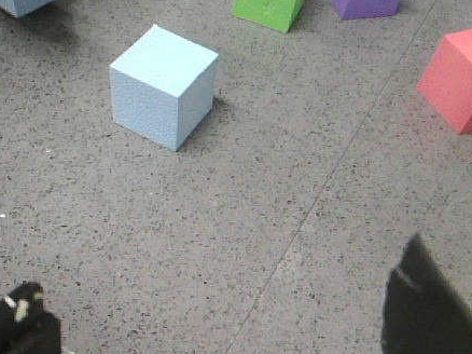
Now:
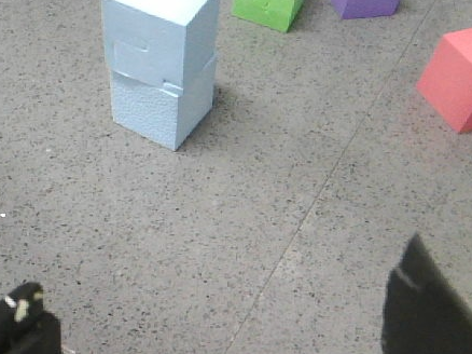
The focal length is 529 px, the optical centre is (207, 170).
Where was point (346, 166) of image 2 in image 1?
[347, 167]
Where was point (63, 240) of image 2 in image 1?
[62, 241]
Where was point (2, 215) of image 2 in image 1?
[2, 216]
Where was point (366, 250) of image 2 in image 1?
[367, 252]
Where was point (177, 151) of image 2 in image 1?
[177, 152]
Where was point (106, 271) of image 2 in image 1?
[105, 272]
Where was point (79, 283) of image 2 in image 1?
[78, 284]
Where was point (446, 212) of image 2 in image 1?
[447, 213]
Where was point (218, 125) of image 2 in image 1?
[218, 126]
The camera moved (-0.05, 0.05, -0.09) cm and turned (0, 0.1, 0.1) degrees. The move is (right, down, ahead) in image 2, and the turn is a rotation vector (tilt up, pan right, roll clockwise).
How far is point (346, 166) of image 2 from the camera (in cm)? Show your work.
In image 1: (347, 167)
Lens distortion: small
Without the rotation = (347, 167) rotated by (0, -0.1, -0.1) degrees = (346, 167)
Shift in y = 167 − 166 = 1 px, too small to triangulate
Depth by eye ≈ 42.5 cm
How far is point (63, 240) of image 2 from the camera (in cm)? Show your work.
In image 1: (62, 241)
Lens distortion: small
Without the rotation = (62, 241) rotated by (0, -0.1, -0.1) degrees = (61, 241)
Shift in x = 61 − 63 = -2 px, too small to triangulate
Depth by eye ≈ 35.9 cm
